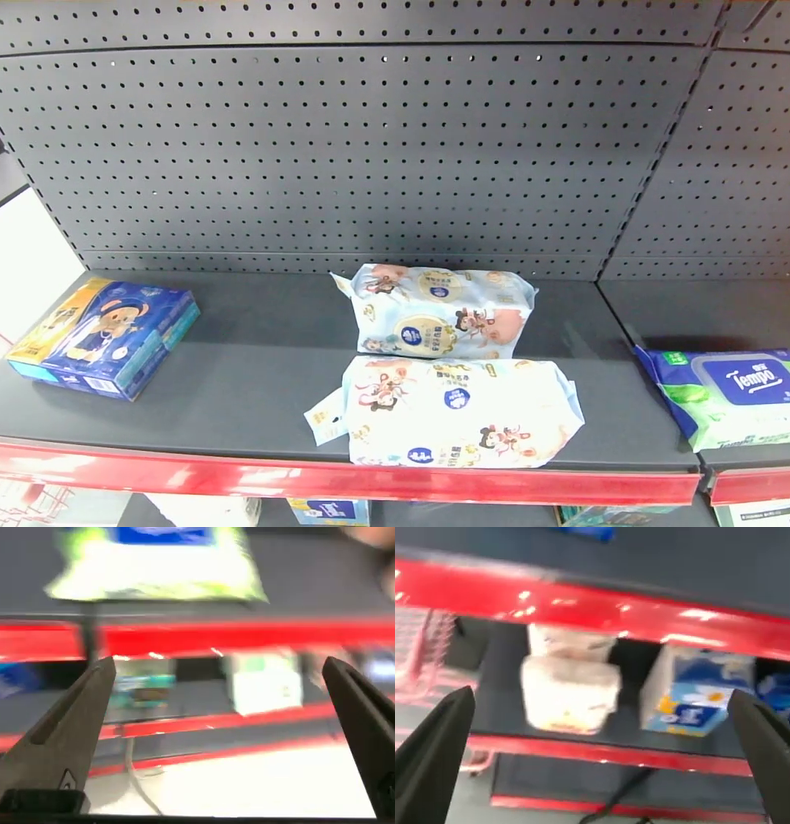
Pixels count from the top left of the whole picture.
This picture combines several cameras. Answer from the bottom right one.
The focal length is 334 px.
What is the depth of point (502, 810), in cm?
112.7
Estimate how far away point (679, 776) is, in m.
1.064
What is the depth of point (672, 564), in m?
0.319
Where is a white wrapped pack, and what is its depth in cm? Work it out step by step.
Location: (570, 693)
Endpoints: (523, 690), (615, 701)
Size in pixels = √((615 − 523)² + (701 − 690)²) = 93 px
True size ≈ 16.2 cm
Distance = focal length × true size / size in pixels = 334 × 16.2 / 93 = 58.2 cm
